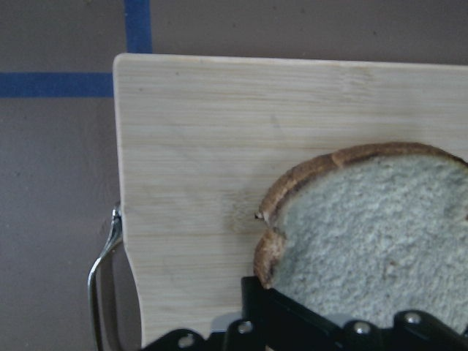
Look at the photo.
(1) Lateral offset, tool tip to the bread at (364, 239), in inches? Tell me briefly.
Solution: Roughly 1.6 in right.
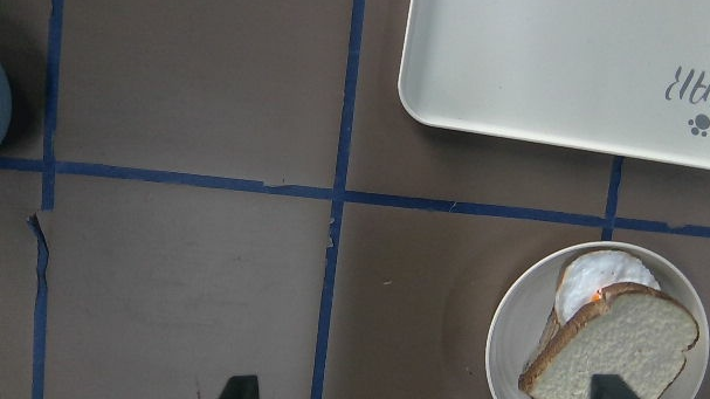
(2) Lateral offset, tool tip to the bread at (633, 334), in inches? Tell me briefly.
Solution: Roughly 7.8 in right.
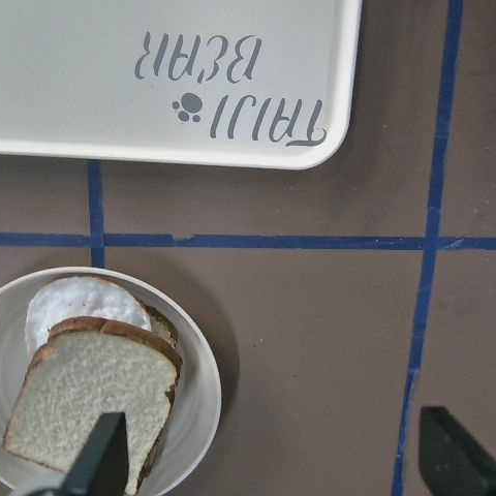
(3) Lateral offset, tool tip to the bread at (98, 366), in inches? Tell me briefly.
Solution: Roughly 4.1 in left.
